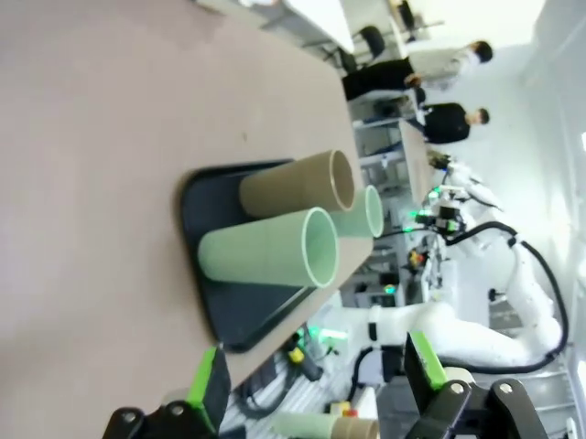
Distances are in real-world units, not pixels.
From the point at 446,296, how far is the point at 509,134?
310.3 centimetres

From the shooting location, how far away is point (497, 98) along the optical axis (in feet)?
12.82

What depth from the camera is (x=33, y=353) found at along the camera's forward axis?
0.715 feet

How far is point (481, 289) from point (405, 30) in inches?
121.27

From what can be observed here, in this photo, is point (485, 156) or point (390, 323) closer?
point (390, 323)

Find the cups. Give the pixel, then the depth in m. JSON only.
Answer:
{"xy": [265, 251], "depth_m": 0.353}

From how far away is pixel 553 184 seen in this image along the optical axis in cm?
344.1

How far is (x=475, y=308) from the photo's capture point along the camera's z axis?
2.05 m

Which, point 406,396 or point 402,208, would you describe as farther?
point 406,396

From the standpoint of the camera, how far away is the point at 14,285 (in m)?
0.21

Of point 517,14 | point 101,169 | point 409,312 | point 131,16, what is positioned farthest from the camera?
point 517,14

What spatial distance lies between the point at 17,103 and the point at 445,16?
4.34 m

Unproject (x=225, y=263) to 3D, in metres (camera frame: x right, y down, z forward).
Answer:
(-0.079, 0.046, 0.388)

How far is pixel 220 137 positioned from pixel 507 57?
4.46 meters

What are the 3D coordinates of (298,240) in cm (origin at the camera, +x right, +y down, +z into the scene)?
(0.5, 1.5, 33.1)

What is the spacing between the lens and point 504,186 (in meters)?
4.02

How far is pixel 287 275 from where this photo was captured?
13.65 inches

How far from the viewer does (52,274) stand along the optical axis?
251mm
